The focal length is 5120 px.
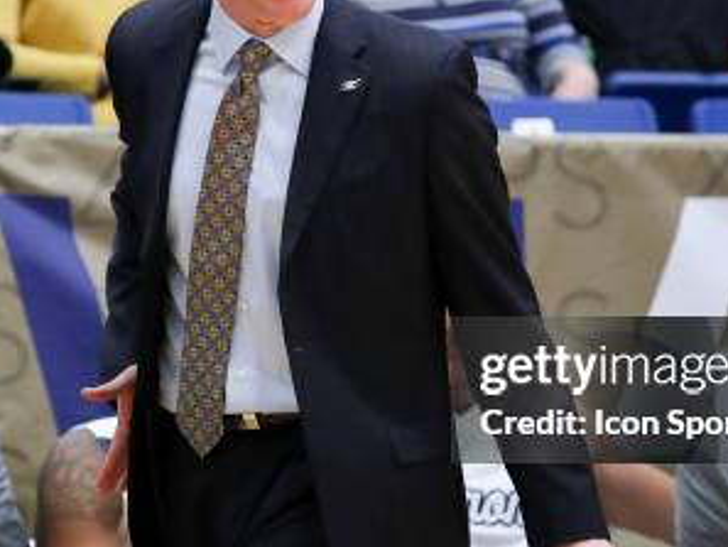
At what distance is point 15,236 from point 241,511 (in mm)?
4100

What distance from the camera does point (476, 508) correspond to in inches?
395

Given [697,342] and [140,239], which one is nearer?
[140,239]

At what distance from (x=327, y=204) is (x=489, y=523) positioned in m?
3.89

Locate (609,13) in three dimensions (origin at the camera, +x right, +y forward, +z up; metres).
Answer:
(0.65, 13.56, 0.69)

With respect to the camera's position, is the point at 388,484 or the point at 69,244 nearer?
the point at 388,484

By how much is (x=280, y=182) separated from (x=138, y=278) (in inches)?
11.9

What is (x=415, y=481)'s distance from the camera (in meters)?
6.22

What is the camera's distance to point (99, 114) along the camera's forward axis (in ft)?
38.7

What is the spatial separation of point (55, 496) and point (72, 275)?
1046 millimetres

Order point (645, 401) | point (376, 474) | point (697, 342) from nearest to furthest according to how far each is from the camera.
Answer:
point (376, 474), point (645, 401), point (697, 342)

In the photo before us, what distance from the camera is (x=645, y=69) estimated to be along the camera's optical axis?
1350 centimetres

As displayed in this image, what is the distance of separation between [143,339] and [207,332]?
0.45 feet

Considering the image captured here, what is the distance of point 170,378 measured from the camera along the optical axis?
6.45 m

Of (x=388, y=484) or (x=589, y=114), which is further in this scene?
(x=589, y=114)

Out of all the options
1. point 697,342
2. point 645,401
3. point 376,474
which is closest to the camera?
point 376,474

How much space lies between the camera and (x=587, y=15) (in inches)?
535

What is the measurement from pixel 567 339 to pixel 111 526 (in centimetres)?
152

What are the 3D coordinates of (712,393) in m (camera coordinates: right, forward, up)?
(0.60, 8.90, -0.21)

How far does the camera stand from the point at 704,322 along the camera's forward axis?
422 inches

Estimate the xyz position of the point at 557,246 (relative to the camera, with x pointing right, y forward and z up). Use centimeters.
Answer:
(40, 1065, 6)

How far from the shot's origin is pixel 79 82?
11.9m

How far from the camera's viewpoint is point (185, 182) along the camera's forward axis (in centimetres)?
641
